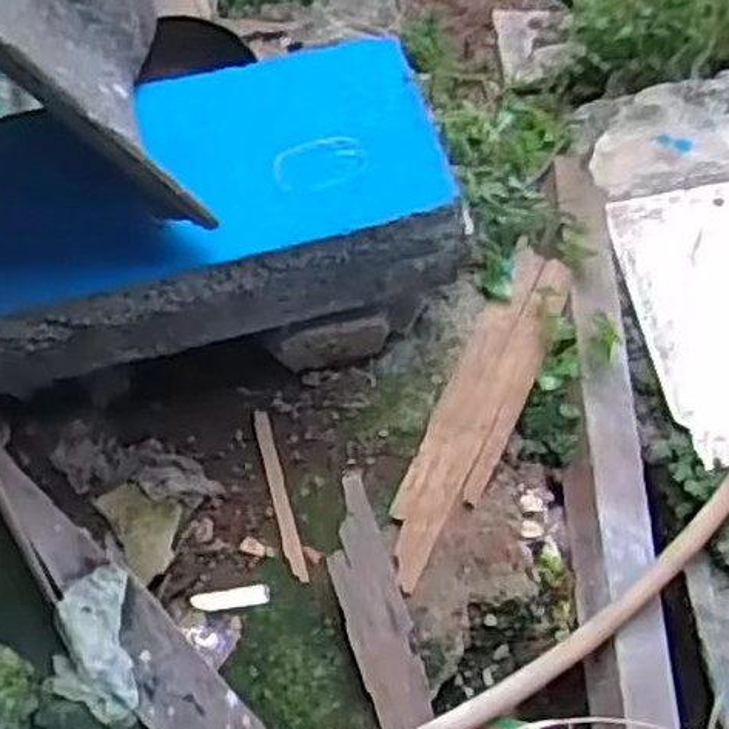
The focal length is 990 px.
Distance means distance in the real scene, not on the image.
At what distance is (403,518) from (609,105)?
1.781 ft

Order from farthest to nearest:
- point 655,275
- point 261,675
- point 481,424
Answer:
point 655,275, point 481,424, point 261,675

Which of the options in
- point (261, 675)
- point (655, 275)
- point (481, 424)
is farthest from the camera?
point (655, 275)

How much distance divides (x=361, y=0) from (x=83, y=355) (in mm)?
585

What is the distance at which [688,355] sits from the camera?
2.840 feet

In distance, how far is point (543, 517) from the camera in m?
0.803

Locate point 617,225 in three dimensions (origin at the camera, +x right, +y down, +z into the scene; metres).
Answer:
(0.235, -0.124, 0.965)

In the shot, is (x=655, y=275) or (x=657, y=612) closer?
(x=657, y=612)

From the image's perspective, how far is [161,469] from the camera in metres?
0.785

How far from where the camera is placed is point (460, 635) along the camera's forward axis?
2.334 feet

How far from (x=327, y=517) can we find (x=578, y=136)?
0.502 metres

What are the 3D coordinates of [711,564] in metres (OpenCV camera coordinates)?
(0.274, 0.161, 0.783)

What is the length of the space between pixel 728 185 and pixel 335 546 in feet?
1.727

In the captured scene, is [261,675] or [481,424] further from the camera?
[481,424]

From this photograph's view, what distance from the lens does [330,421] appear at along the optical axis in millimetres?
811

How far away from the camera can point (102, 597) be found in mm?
707

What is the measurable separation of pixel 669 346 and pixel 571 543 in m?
0.202

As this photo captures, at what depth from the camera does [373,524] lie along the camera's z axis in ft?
2.378

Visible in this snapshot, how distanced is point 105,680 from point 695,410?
52.0 cm

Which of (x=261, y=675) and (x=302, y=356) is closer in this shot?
(x=261, y=675)

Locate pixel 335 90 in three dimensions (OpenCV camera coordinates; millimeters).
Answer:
(-24, -206, 795)

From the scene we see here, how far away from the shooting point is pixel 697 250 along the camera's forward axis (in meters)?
0.937

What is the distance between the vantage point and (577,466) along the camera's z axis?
0.817 m
